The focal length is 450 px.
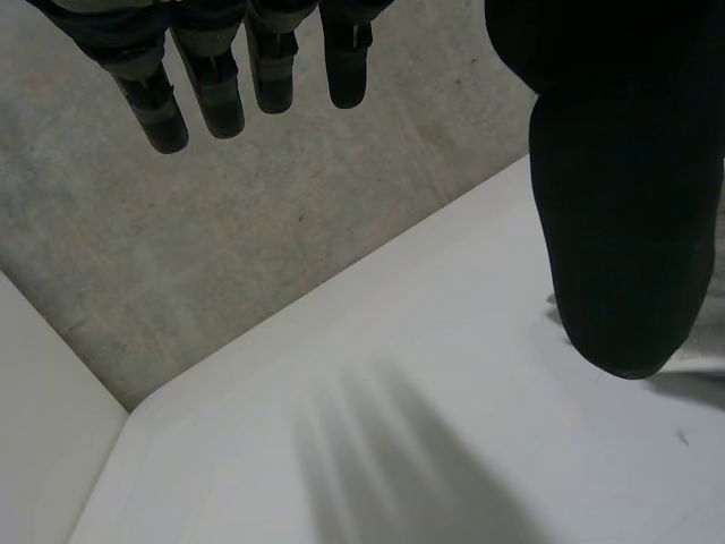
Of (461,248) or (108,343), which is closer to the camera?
(461,248)

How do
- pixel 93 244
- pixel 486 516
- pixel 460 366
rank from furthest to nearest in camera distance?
pixel 93 244 → pixel 460 366 → pixel 486 516

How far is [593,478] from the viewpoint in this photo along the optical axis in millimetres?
199

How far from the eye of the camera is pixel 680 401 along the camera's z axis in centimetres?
21.0

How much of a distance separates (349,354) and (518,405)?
199mm

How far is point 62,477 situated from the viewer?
442mm

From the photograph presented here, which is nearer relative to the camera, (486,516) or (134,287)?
(486,516)

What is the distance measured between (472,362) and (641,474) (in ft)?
0.451

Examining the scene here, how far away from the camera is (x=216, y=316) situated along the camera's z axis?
0.648 metres

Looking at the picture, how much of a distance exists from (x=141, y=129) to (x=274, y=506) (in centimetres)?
49.7

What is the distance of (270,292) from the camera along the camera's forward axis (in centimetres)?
66.0

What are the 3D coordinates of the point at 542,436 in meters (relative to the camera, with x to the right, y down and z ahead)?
(0.094, 0.085, 0.233)

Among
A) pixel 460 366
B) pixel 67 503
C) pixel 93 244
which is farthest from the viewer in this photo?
pixel 93 244

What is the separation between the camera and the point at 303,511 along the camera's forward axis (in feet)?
0.910

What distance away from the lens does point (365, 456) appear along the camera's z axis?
292 mm

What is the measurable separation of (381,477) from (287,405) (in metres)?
0.158

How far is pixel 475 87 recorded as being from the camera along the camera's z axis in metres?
0.673

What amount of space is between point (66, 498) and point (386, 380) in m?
0.342

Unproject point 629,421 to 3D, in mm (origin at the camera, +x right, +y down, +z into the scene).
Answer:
(129, 71, 215)

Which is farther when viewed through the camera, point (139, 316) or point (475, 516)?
point (139, 316)

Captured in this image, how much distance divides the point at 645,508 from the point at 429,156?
1.876ft

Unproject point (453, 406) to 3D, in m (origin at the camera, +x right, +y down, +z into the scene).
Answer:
(0.059, 0.085, 0.290)

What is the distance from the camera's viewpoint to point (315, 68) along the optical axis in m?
0.610
